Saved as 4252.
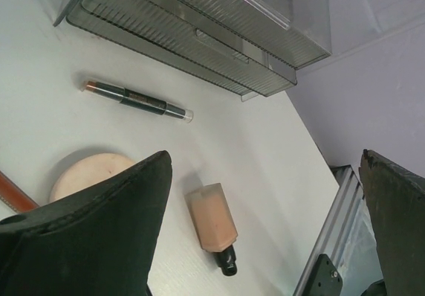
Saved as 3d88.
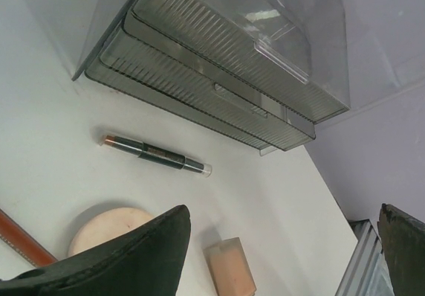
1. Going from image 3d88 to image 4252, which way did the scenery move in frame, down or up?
Up
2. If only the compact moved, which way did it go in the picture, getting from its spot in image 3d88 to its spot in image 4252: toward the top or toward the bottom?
Toward the top
